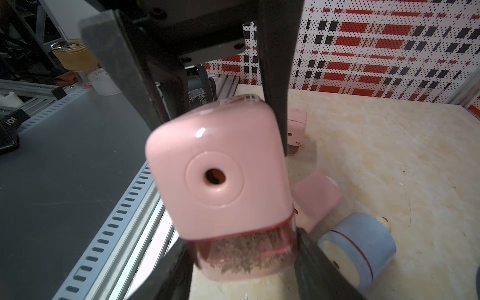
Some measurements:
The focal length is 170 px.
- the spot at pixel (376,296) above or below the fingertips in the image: below
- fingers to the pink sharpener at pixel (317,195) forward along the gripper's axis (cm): 12
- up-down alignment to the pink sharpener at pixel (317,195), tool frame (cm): 7 down
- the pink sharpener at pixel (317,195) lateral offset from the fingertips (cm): 10 right
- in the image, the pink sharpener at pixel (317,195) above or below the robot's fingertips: above
